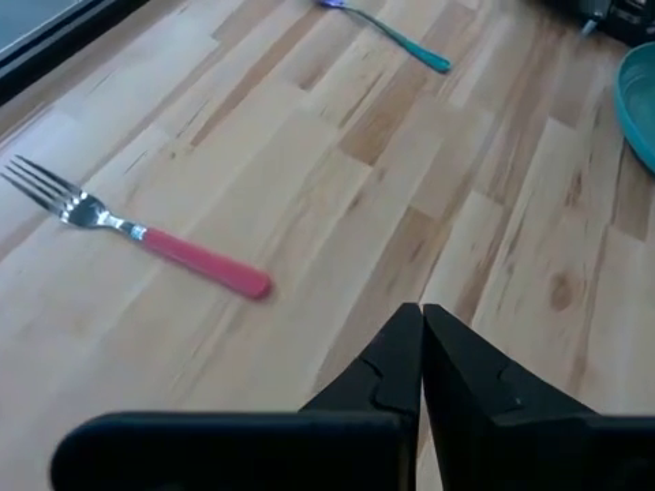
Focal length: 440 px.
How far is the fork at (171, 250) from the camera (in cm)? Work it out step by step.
Real size: about 20.8 cm
Opposite edges: (7, 172), (264, 295)
Size in pixels = sqrt((264 - 7)^2 + (295 - 172)^2) = 285 px
Depth = focal length * real size / size in pixels = 440 * 20.8 / 285 = 32.1 cm
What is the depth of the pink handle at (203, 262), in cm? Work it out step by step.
Real size: about 9.9 cm
Opposite edges: (142, 237), (270, 290)
Size in pixels = sqrt((270 - 142)^2 + (290 - 237)^2) = 139 px
Depth = focal length * real size / size in pixels = 440 * 9.9 / 139 = 31.3 cm
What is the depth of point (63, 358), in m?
0.275
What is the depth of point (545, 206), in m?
0.417
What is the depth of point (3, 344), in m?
0.271
